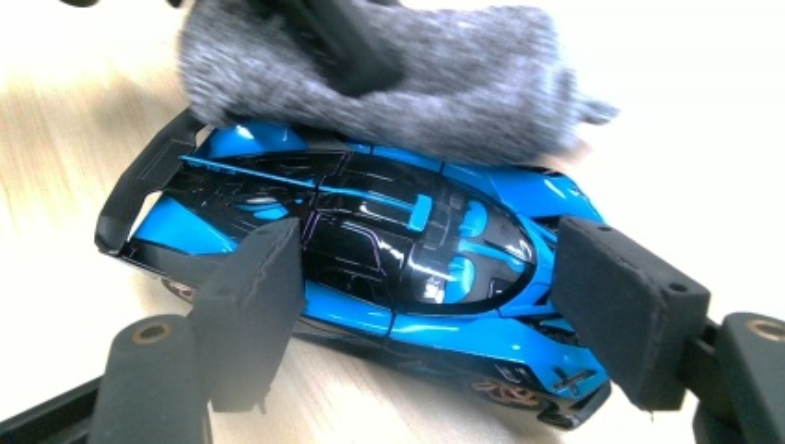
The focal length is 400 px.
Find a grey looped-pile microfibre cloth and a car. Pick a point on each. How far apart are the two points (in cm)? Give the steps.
Grey looped-pile microfibre cloth: at (485, 106), depth ≈ 11.5 cm
Car: at (428, 239), depth ≈ 10.3 cm
Gap in the image plane ≈ 4.2 cm
Depth gap = 11.5 − 10.3 = 1.2 cm
Straight-line distance = √(gap in the image plane² + depth gap²) = √(4.2² + 1.2²) = 4.4 cm
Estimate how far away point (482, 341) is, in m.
0.094
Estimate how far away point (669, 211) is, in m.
0.141
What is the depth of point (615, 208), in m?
0.143
